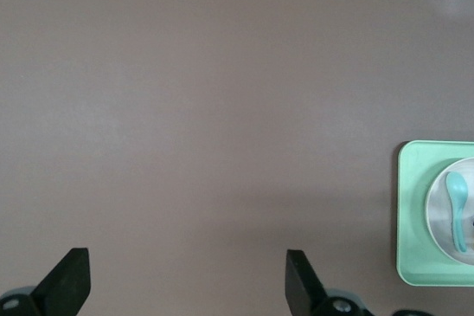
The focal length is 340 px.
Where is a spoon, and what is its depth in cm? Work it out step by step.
Pixel: (457, 184)
Edge pixels: (455, 173), (464, 251)
Span in pixels = sqrt((464 - 455)^2 + (251 - 173)^2) = 79 px
Real span ≈ 14.4 cm
Distance from the camera = focal length * real span / span in pixels = 340 * 14.4 / 79 = 62.0 cm
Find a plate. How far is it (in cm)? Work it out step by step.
Pixel: (470, 167)
Edge pixels: (454, 163), (454, 259)
Span in pixels = 259 - 163 = 96 px
Real span ≈ 17.6 cm
Distance from the camera = focal length * real span / span in pixels = 340 * 17.6 / 96 = 62.3 cm
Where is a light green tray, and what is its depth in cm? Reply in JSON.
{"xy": [422, 264], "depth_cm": 61.4}
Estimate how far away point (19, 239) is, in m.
0.579
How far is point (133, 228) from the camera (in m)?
0.590
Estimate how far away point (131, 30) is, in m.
0.605
